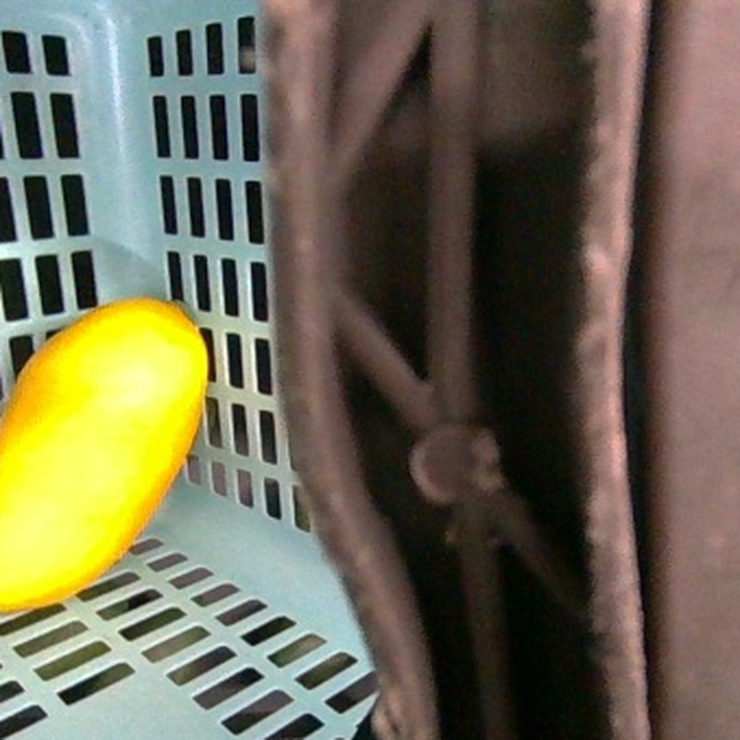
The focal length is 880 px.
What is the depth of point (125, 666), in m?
0.280
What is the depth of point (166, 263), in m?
0.308
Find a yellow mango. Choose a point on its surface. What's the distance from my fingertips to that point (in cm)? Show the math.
Where the fingertips would meet: at (529, 651), depth: about 10.2 cm
Yellow mango: at (81, 457), depth: about 28.6 cm
Ahead = object depth - fingertip depth = 28.6 - 10.2 = 18.4 cm
Right of the fingertips: about -13.1 cm
Down from the fingertips: about -2.5 cm
Distance = sqrt(ahead^2 + right^2 + down^2) = sqrt(18.4^2 + (-13.1)^2 + (-2.5)^2) = 22.7 cm
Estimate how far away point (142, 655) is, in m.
0.285
